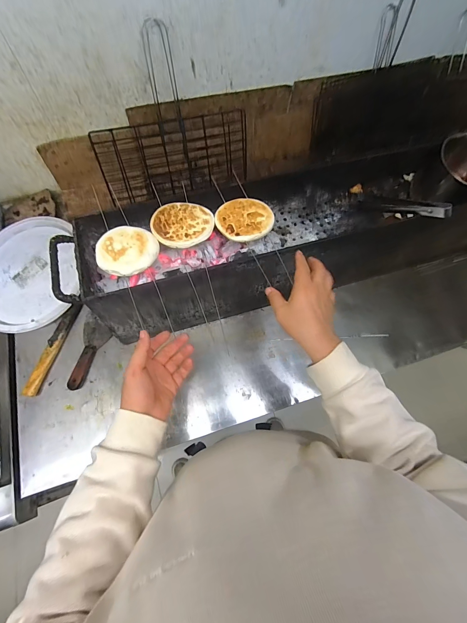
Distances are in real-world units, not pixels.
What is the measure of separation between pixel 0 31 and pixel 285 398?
941 mm

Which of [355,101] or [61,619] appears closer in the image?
[61,619]

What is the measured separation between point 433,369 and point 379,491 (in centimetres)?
162.5

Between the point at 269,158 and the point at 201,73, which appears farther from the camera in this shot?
the point at 269,158

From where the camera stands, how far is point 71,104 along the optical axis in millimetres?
693

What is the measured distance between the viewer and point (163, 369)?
1.571ft

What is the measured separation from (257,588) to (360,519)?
9.7 cm

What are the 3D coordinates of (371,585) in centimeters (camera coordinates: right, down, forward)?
(8.9, 17.7, 18.8)

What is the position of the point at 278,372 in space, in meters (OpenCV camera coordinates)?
(0.110, 0.151, 0.715)

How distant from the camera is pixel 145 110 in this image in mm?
742

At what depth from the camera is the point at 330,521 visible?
9.28 inches

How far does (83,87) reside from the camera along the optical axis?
671mm

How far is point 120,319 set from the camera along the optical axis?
59.5 centimetres

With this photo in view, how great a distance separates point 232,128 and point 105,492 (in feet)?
3.06

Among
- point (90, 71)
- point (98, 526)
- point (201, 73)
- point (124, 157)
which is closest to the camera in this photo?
point (98, 526)

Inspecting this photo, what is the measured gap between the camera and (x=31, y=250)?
78.2 centimetres

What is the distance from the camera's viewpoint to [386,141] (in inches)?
39.12

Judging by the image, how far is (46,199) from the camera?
845 mm

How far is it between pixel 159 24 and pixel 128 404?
76.4 cm

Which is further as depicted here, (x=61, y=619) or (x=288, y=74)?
(x=288, y=74)

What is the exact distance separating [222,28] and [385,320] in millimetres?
801

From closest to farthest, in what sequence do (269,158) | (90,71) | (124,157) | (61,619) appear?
(61,619)
(90,71)
(124,157)
(269,158)

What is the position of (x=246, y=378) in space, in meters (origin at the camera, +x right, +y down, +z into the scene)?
(0.031, 0.163, 0.704)
